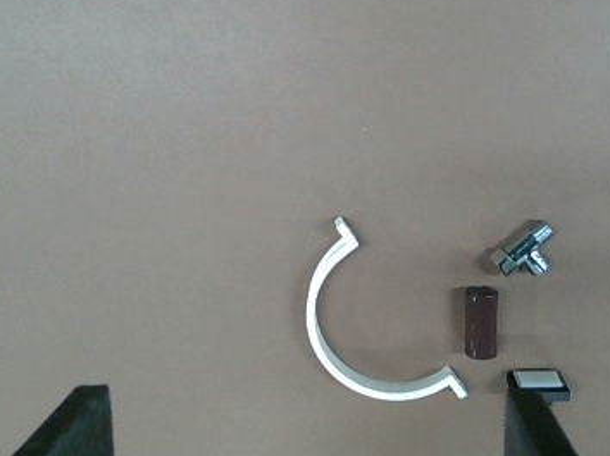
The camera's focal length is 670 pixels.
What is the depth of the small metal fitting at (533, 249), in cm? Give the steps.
Actual size ≈ 5.5 cm
Edges: (505, 274), (552, 234)
Size in pixels = √((552 − 505)² + (274 − 234)²) = 62 px
Distance from the camera = focal length × actual size / size in pixels = 670 × 5.5 / 62 = 59.4 cm
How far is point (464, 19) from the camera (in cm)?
58.7
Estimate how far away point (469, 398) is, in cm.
63.0
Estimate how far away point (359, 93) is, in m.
0.594
